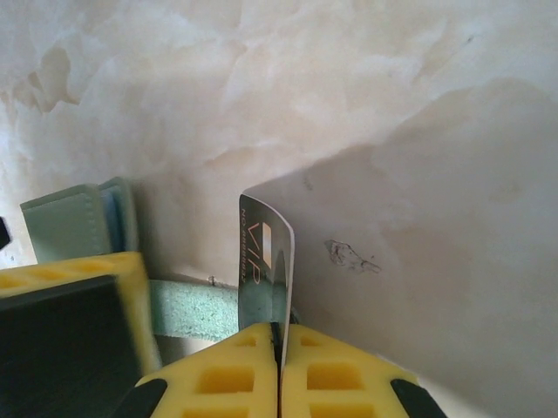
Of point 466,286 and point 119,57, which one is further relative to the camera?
point 119,57

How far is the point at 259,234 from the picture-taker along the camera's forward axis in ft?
0.34

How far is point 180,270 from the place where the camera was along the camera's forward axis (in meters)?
0.14

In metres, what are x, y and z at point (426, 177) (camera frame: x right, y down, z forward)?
(0.035, -0.009, 0.082)

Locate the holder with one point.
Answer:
(74,222)

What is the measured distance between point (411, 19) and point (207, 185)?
78 millimetres

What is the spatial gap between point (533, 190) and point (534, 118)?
15mm

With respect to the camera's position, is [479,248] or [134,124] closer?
[479,248]

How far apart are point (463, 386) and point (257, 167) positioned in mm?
81

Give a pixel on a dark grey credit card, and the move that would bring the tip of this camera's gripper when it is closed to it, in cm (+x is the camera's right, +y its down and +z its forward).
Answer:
(264, 261), offset (-0.5, -2.1, 1.0)

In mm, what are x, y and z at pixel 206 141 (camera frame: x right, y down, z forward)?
(-25, -24, 117)

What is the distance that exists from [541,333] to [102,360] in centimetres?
10.3

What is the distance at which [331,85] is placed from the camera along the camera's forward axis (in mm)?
90

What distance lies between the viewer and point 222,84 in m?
0.11

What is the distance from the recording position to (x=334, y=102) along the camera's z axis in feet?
0.30

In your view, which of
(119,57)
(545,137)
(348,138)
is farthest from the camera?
(119,57)

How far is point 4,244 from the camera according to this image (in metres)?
0.16

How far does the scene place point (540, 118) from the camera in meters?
0.07

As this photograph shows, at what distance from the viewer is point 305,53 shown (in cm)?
9.2
